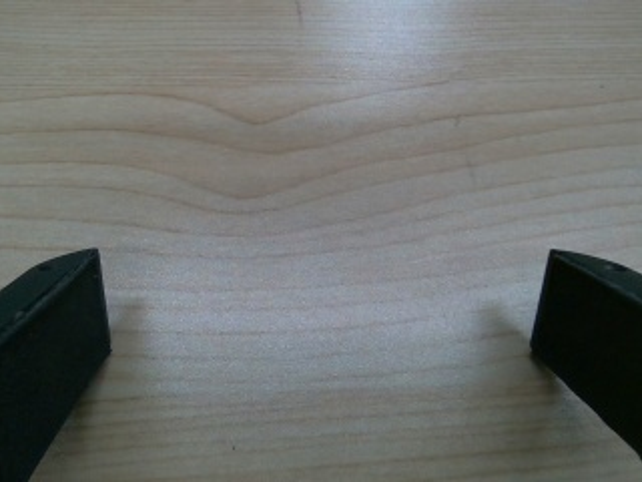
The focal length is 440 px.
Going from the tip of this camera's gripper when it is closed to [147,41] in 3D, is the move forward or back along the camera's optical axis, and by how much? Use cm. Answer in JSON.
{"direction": "forward", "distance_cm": 2.1}

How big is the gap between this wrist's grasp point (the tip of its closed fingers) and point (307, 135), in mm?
38

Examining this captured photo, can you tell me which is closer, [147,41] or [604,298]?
[604,298]

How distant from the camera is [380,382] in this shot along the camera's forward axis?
0.095 metres

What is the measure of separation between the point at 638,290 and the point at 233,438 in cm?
7.6

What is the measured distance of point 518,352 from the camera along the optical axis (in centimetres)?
10.1

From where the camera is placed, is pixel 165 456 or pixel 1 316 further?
pixel 165 456

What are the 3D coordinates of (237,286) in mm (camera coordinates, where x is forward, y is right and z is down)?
(102, -20, 11)

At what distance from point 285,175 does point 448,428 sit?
0.071 m

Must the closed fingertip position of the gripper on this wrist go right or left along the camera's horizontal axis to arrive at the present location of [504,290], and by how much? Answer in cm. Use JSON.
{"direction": "right", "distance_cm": 4.4}

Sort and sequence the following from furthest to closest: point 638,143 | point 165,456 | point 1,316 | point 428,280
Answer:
point 638,143
point 428,280
point 165,456
point 1,316

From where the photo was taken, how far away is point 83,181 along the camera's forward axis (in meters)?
0.111

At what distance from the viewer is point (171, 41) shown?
13.5 centimetres

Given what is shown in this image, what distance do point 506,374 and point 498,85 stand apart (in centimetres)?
8.6

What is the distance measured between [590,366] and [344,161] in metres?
0.072

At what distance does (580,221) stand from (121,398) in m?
0.119

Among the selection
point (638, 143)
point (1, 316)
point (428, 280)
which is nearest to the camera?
point (1, 316)

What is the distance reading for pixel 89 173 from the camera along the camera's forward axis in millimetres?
112

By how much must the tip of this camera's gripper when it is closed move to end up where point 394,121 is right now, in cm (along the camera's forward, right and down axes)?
(1.4, 2.2, -4.2)

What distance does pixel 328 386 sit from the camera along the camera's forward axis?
9.4 centimetres

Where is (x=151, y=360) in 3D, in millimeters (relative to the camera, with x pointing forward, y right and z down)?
(93, -37, 26)

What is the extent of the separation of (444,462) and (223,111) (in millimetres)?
104

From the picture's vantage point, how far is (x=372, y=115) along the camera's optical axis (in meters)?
0.128

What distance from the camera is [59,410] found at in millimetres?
67

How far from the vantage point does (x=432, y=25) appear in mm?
147

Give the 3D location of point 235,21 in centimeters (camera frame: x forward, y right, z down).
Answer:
(14.2, -2.8, -7.3)

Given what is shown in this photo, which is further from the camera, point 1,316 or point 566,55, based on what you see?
point 566,55
